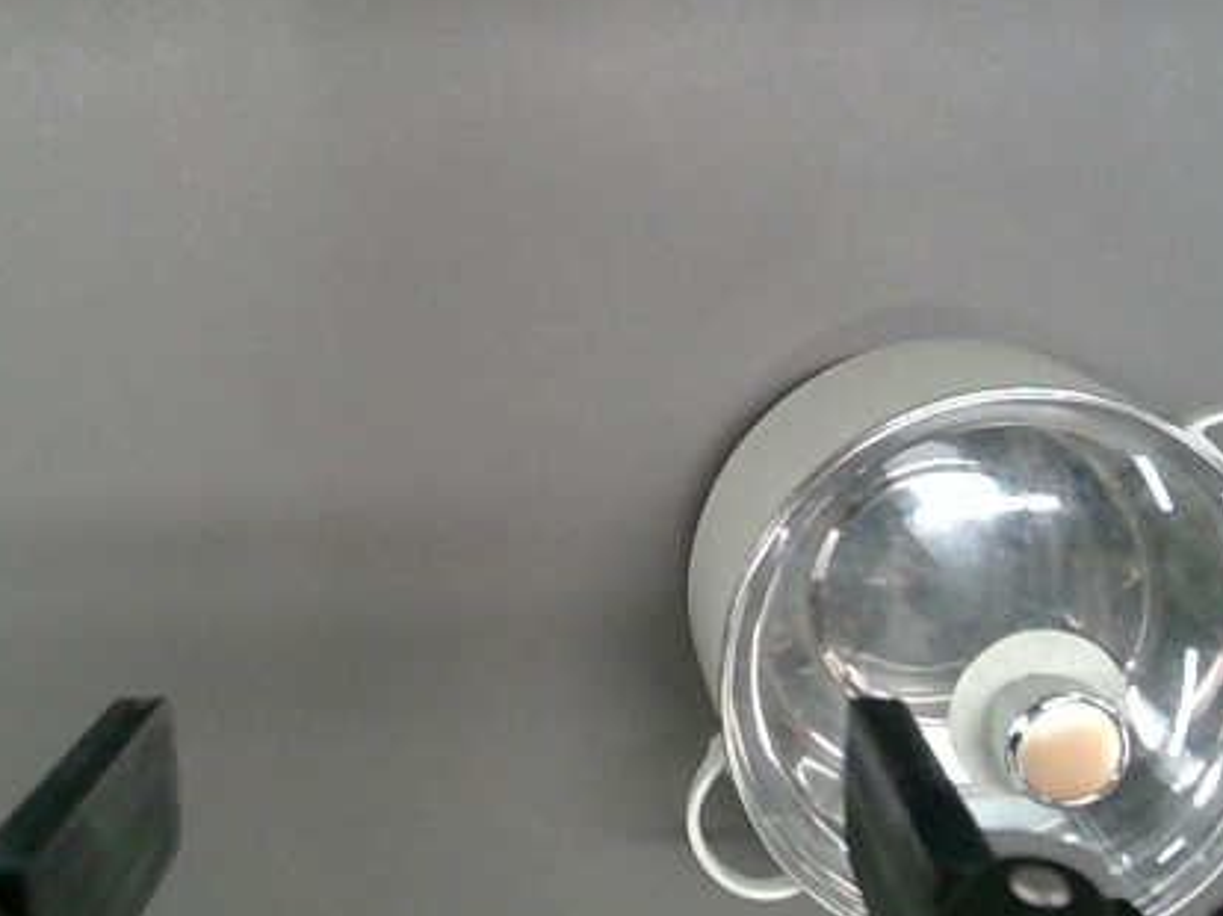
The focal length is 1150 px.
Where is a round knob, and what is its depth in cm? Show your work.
Location: (1070, 752)
Endpoints: (1008, 749), (1129, 749)
Apparent span = 1129 - 1008 = 121 px
Physical span ≈ 4.5 cm
Distance = focal length * physical span / apparent span = 1150 * 4.5 / 121 = 42.8 cm
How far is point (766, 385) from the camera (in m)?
0.581
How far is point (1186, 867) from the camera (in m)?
0.479
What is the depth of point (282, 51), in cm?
56.1
